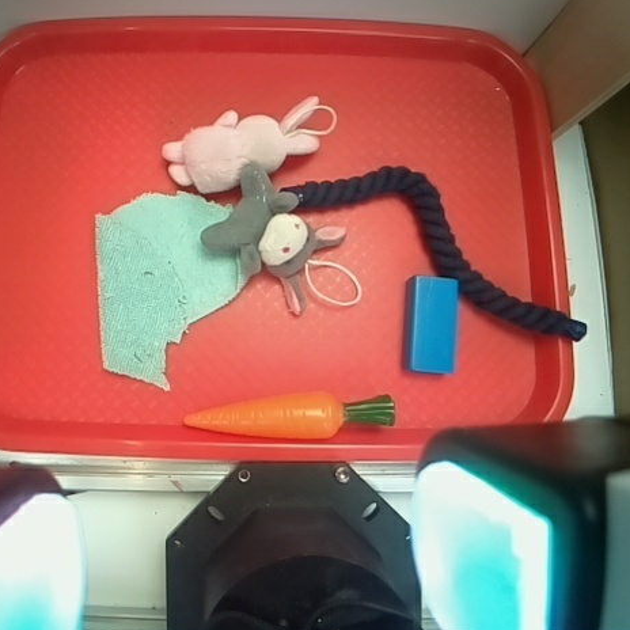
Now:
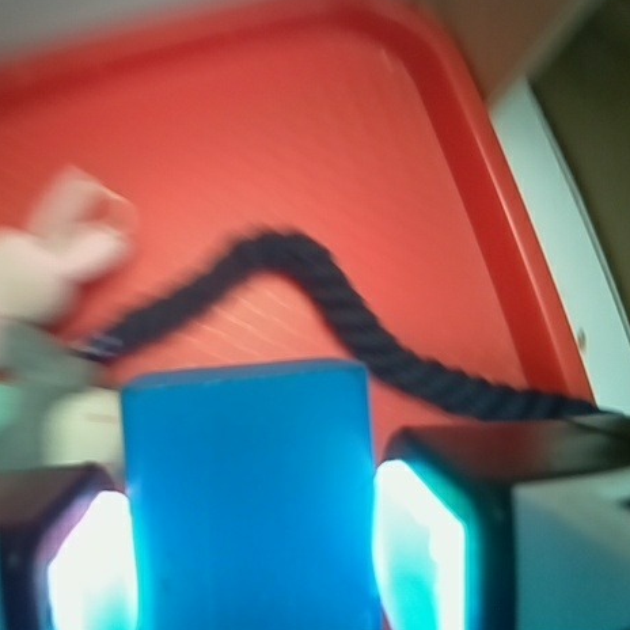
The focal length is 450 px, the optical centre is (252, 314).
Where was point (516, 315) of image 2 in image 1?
[535, 261]
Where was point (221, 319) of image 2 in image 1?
[360, 210]
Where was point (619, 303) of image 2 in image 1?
[602, 278]
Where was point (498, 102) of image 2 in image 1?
[560, 135]
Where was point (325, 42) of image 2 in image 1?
[464, 65]
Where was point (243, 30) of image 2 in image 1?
[418, 43]
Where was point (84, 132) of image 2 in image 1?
[304, 75]
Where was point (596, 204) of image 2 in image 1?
[604, 214]
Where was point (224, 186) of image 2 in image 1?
[381, 133]
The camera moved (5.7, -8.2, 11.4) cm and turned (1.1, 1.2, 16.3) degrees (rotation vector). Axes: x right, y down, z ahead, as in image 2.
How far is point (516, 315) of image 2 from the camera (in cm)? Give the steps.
Match in image 1: (535, 261)
Lens distortion: too large to triangulate
Depth by eye ≈ 18.6 cm
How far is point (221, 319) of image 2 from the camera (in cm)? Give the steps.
Match in image 1: (360, 210)
Lens distortion: small
Without the rotation = (360, 210) rotated by (-1.1, -1.2, -16.3) degrees = (318, 195)
Shift in y = 195 - 319 = -124 px
Pixels from centre = 195 - 314 = -119 px
Depth = (focal length * move down - pixels from centre * move ahead) / shift = (450 * (-8.2) - (-119) * 11.4) / (-124) = (-3690 - (-1356.6)) / (-124) = -2333.4 / (-124) = 18.8 cm
